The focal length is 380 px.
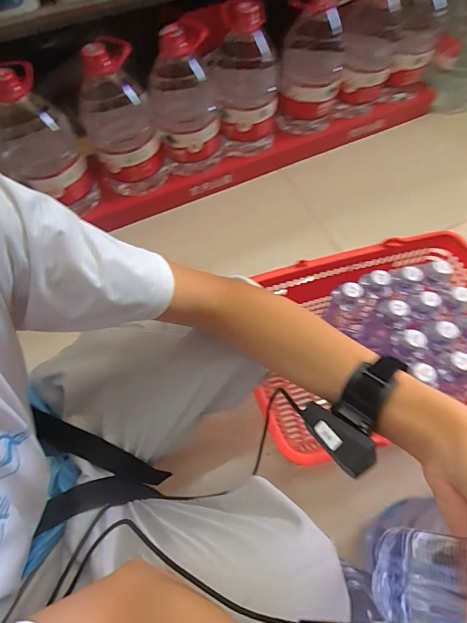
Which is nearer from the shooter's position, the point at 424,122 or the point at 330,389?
the point at 330,389

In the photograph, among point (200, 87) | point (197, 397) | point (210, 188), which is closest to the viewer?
point (197, 397)

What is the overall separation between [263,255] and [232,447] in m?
0.52

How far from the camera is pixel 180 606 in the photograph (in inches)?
12.30

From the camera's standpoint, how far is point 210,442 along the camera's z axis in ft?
2.56

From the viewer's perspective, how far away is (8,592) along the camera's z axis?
33.8 centimetres

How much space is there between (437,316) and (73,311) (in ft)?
2.17

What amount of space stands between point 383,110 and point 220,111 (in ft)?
1.76

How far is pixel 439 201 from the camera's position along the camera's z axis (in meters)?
1.24

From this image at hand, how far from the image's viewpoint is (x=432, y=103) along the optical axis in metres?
1.21

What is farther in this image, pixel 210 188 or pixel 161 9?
pixel 210 188

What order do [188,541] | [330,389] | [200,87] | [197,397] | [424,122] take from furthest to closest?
1. [424,122]
2. [200,87]
3. [197,397]
4. [188,541]
5. [330,389]

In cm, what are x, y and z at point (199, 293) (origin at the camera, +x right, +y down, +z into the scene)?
(-3.4, -1.7, 37.3)

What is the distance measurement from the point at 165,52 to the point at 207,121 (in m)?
0.17

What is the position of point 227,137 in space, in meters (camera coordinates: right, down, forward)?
(-0.017, -0.467, 1.014)

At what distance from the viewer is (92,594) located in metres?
0.32

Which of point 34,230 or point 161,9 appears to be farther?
point 161,9

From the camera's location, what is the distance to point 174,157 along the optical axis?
37.54 inches

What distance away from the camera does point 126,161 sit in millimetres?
888

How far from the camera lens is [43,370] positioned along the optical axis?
1.709ft

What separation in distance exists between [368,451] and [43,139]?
2.869ft

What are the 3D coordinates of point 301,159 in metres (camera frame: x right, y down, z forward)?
(0.202, -0.455, 1.124)

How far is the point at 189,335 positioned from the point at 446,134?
53.12 inches
